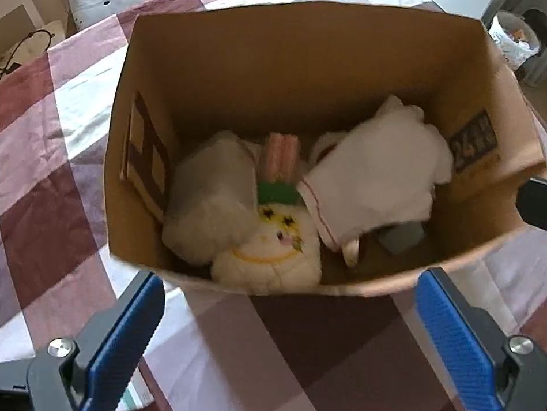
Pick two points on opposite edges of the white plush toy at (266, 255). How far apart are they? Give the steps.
Physical size ≈ 5.9 cm
Edges: (266, 204), (266, 290)
Size in the image = 290 − 204 = 86 px
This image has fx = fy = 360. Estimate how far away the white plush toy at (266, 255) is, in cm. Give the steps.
Depth = focal length × physical size / size in the image = 360 × 5.9 / 86 = 24.7 cm
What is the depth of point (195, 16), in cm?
18.7
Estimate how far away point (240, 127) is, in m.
0.305
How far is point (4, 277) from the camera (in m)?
0.259
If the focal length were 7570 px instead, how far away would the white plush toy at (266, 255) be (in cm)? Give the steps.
Depth = focal length × physical size / size in the image = 7570 × 5.9 / 86 = 519.3 cm
